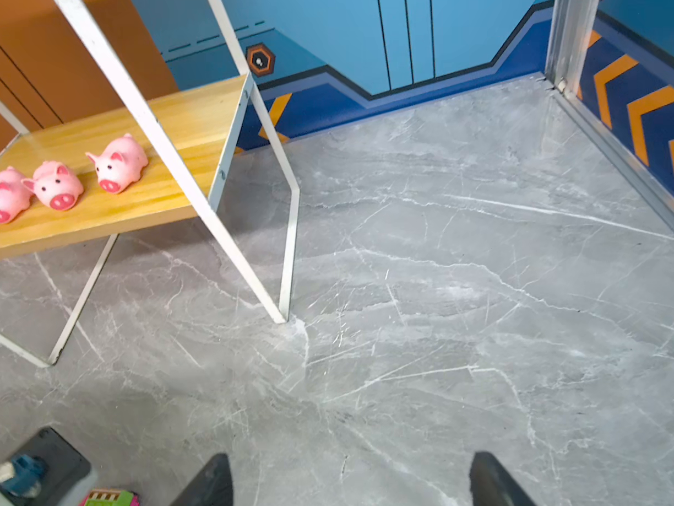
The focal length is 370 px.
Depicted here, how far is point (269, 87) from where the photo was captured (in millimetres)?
597

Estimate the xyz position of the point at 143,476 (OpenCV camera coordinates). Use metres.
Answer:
(-0.169, 0.184, 0.330)

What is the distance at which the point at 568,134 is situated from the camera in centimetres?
46.1

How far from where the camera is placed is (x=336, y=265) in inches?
16.71

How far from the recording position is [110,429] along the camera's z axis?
367 millimetres

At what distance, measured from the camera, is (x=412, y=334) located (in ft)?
1.140

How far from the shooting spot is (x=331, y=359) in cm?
35.4

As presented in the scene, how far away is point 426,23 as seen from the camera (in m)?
0.545

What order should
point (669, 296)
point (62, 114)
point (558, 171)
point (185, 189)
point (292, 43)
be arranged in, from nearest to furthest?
point (185, 189)
point (669, 296)
point (558, 171)
point (292, 43)
point (62, 114)

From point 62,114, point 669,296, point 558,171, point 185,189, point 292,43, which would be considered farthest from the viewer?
point 62,114

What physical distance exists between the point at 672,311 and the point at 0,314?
773mm

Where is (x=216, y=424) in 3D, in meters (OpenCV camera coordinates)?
(-0.110, 0.147, 0.342)

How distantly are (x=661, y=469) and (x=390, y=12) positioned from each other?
0.563 metres

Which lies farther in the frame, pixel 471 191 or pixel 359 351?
pixel 471 191

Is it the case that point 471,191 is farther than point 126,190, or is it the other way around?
point 471,191

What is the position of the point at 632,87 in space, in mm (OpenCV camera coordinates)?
(374, -194, 455)

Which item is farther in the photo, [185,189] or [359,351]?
[359,351]

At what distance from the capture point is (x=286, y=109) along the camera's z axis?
2.039 ft

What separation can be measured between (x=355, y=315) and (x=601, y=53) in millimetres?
487

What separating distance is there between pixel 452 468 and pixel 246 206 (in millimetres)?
399

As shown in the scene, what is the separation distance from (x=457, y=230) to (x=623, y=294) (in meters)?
0.162

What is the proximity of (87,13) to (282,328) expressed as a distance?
0.919 ft

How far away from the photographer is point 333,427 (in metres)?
0.314
